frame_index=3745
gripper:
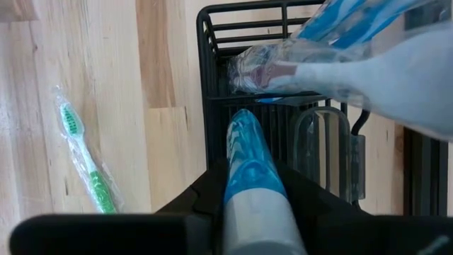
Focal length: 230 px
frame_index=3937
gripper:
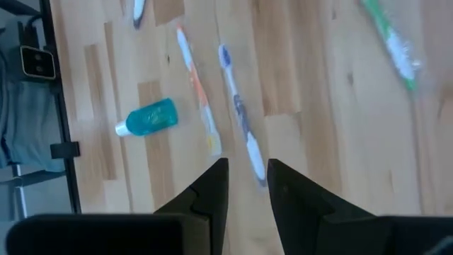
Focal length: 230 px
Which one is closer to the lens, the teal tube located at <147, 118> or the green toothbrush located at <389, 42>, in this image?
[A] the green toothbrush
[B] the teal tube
A
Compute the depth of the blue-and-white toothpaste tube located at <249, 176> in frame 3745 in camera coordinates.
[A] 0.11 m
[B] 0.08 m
B
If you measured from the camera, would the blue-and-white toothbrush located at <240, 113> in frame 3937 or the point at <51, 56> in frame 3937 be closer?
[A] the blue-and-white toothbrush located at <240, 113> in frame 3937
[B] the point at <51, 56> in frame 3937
A
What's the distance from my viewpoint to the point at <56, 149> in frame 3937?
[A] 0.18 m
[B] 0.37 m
B
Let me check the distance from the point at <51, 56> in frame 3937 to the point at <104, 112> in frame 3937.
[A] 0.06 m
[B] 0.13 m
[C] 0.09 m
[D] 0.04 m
B
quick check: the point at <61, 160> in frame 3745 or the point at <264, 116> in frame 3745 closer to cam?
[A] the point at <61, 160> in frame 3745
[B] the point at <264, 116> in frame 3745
B
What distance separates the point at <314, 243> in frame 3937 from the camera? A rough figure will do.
0.06 m.
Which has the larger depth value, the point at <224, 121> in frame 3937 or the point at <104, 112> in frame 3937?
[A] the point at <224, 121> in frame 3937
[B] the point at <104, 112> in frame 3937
B
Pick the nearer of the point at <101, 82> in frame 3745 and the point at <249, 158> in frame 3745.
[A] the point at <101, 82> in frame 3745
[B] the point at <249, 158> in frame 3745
B
